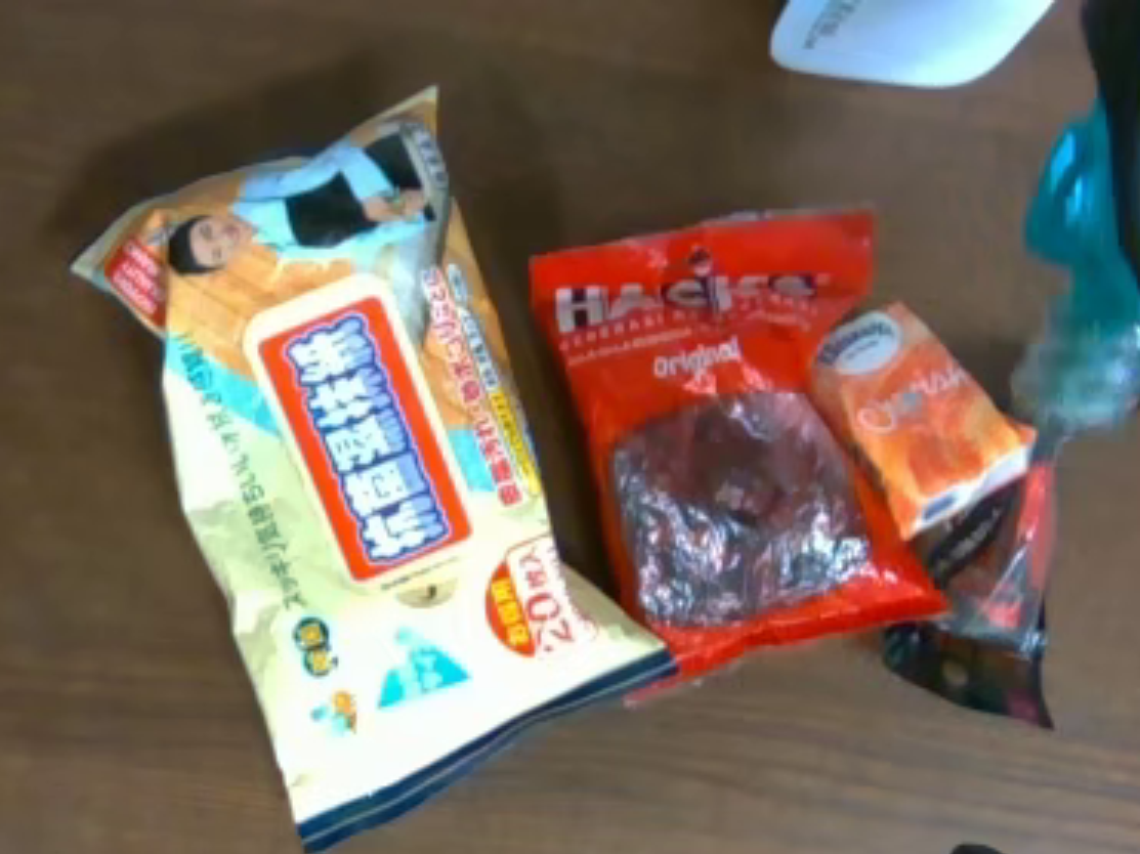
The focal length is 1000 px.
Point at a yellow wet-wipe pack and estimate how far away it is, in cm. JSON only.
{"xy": [425, 634], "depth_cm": 32.8}
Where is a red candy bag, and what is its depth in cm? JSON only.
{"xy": [689, 311], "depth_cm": 33.5}
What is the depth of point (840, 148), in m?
0.38
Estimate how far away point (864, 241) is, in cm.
33.0
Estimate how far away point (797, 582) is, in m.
0.33
